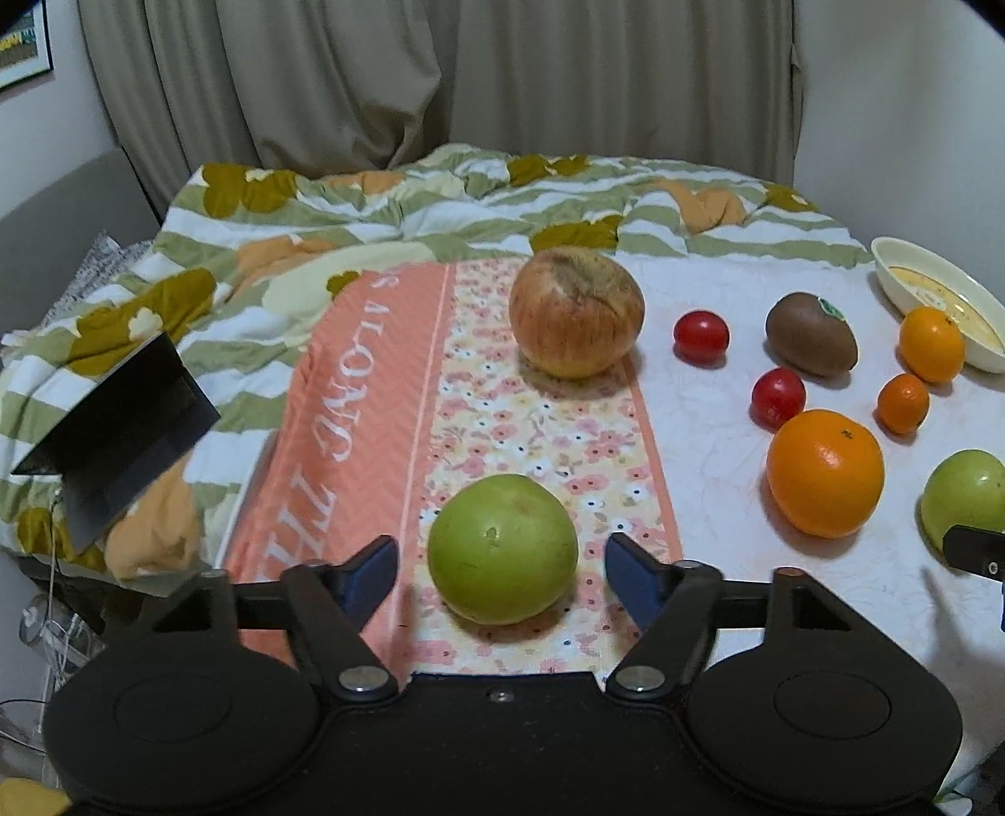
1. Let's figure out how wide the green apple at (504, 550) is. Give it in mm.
Approx. 50mm.
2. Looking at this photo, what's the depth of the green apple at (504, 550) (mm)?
Approx. 143mm.
